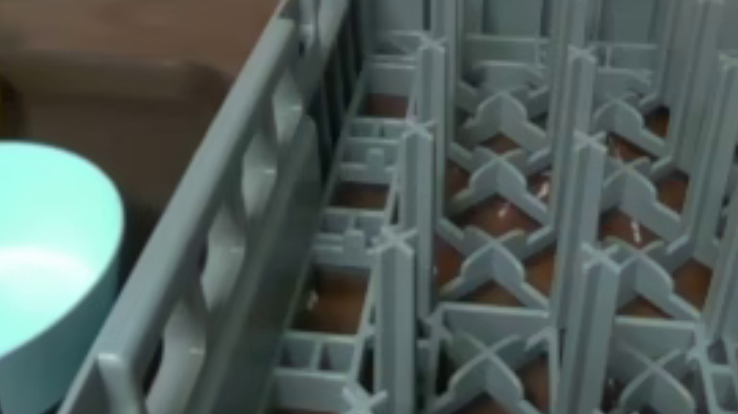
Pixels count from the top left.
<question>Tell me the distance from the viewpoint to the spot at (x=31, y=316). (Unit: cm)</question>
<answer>Around 34.2 centimetres.</answer>
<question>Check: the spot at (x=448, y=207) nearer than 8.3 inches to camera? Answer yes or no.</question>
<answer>No.</answer>
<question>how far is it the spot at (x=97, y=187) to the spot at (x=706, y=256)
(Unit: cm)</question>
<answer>Around 23.4 centimetres.</answer>
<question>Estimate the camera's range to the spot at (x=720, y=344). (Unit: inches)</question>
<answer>Around 12.1 inches.</answer>
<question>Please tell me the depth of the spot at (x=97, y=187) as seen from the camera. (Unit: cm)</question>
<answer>Around 33.0 centimetres.</answer>
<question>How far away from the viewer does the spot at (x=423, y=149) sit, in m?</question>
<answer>Around 0.273 metres.</answer>
